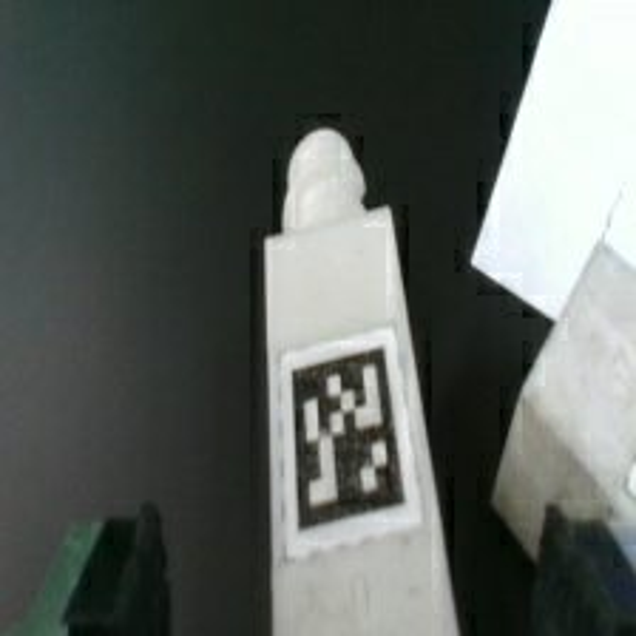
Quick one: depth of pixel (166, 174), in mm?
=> 165 millimeters
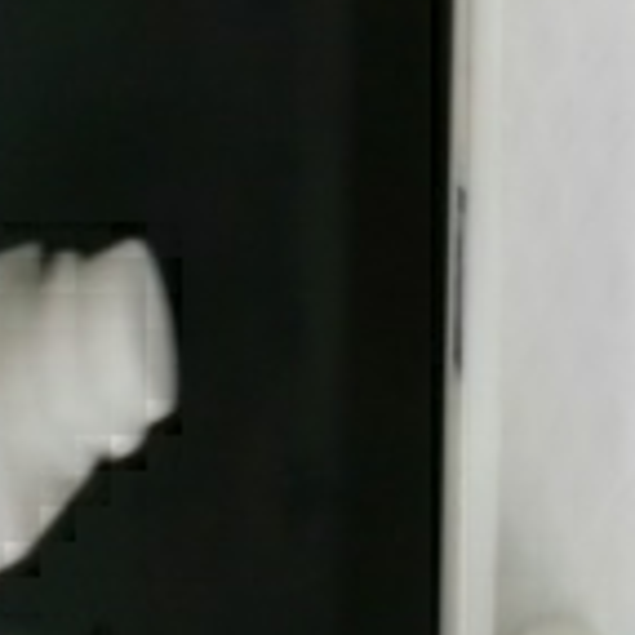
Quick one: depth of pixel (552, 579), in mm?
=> 160 millimeters
